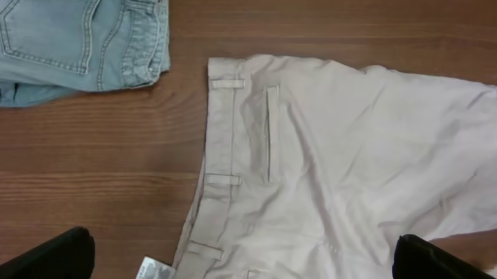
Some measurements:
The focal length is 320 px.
For the tag near 155,274 to end up horizontally centred in the image, which way sideways does it need to move?
Answer:
right
Which side should the cloth near 360,156 be moved toward, right or left in this photo, to come in line with the gripper?
Answer:
left
To put the tag near 155,274 at the cloth near 360,156, which way in the frame must it move? Answer with up or down.
Answer:
up
